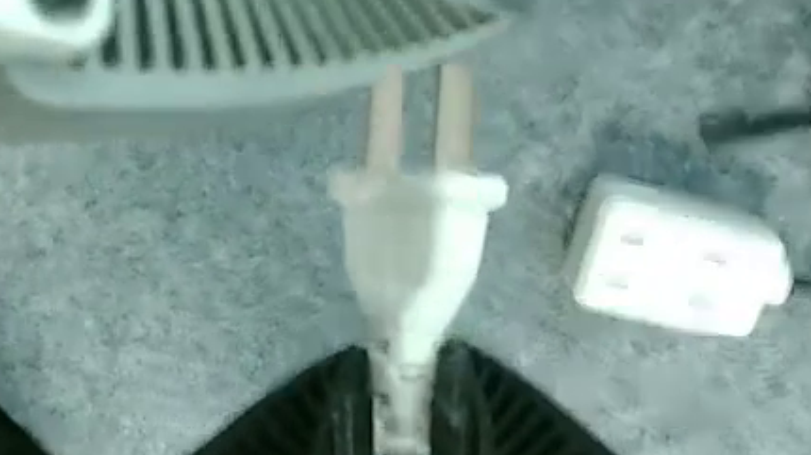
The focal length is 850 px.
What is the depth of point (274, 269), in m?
0.228
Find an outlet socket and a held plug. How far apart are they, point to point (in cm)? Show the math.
Outlet socket: pixel (678, 257), depth: about 20.7 cm
Held plug: pixel (412, 236), depth: about 12.9 cm
Offset in the image plane: about 6.0 cm
Depth offset = 20.7 - 12.9 = 7.8 cm
Straight-line distance = sqrt(offset in the image plane^2 + depth offset^2) = sqrt(6.0^2 + 7.8^2) = 9.8 cm
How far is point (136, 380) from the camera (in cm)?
24.0
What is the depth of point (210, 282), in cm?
22.9
